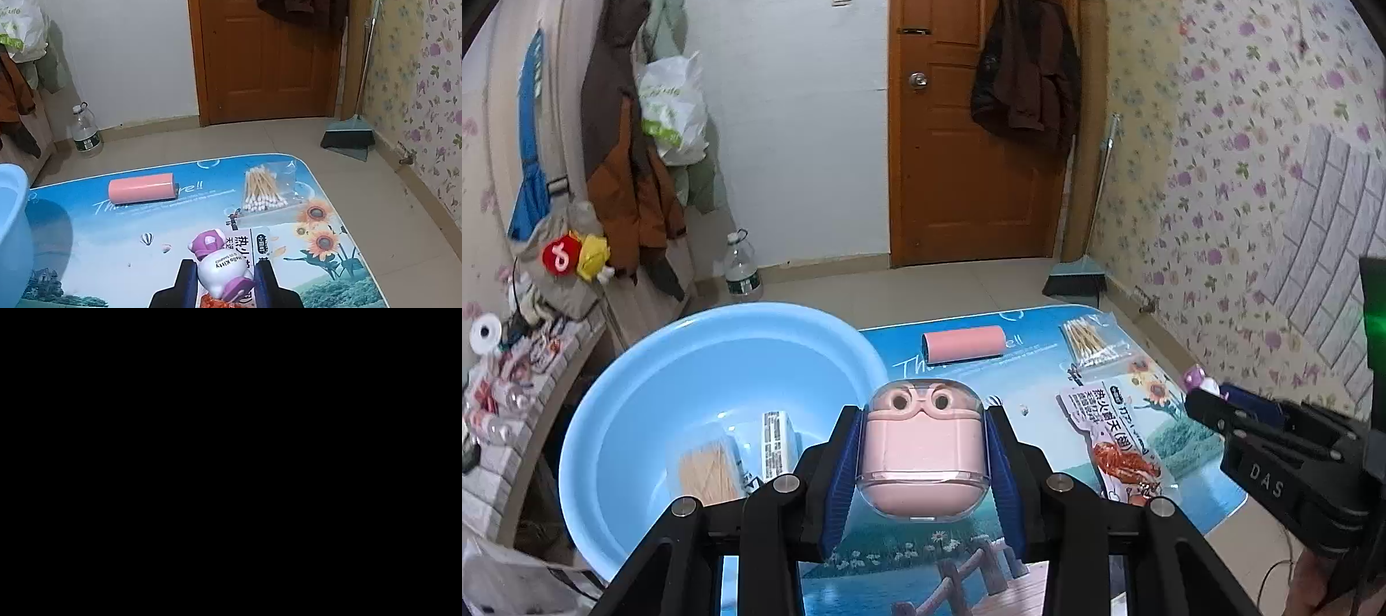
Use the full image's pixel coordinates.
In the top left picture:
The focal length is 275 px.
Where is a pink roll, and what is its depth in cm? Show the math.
Position in the image: (142, 191)
Endpoints: (140, 176), (143, 203)
Span in the image = √((143 − 140)² + (203 − 176)²) = 27 px
True span ≈ 3.4 cm
Distance = focal length × true span ÷ span in the image = 275 × 3.4 ÷ 27 = 34.6 cm
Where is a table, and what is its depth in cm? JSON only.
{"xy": [98, 246], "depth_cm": 29.2}
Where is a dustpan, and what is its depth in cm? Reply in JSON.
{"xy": [347, 141], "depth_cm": 135.8}
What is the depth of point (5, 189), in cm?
27.9
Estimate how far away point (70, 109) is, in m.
1.455
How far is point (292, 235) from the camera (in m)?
0.294
